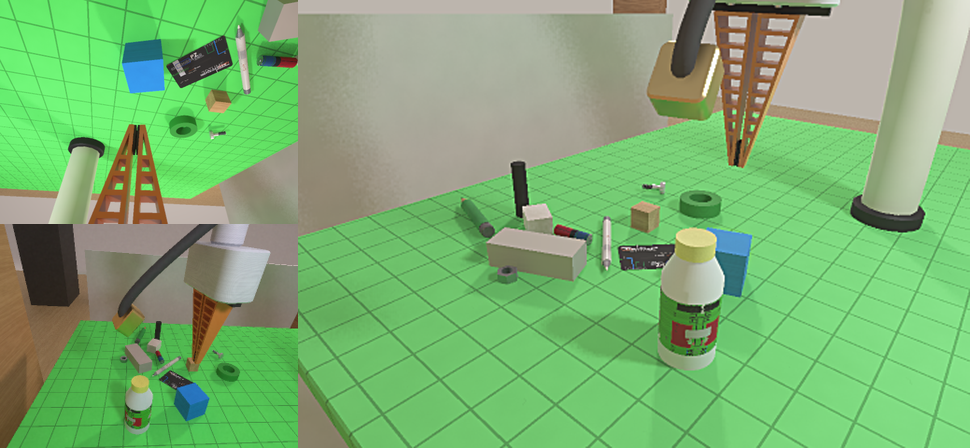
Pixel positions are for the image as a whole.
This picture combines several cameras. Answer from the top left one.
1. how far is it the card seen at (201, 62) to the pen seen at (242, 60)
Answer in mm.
55 mm
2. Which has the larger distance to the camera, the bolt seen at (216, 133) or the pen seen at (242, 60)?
the bolt
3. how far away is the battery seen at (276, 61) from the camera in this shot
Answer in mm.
225 mm
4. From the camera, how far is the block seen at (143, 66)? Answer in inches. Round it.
7 in
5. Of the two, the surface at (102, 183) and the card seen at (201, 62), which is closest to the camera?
the card seen at (201, 62)
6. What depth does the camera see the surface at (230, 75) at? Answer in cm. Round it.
26 cm
